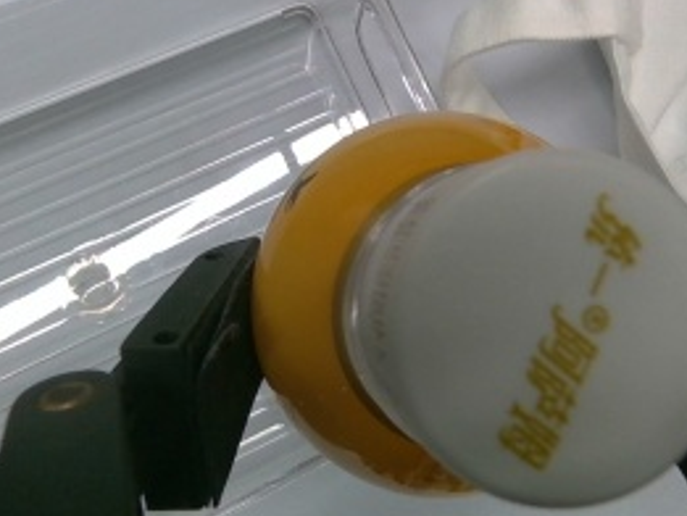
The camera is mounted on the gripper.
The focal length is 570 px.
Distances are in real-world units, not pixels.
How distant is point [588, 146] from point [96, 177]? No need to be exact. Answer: 211 millimetres
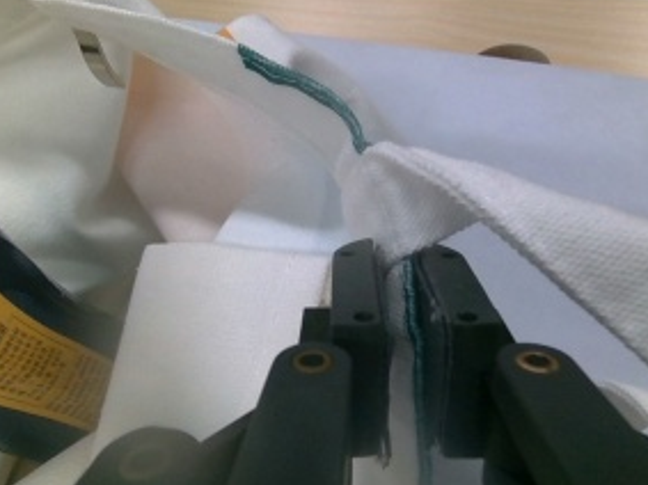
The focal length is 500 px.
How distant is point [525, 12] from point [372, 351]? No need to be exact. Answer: 322 millimetres
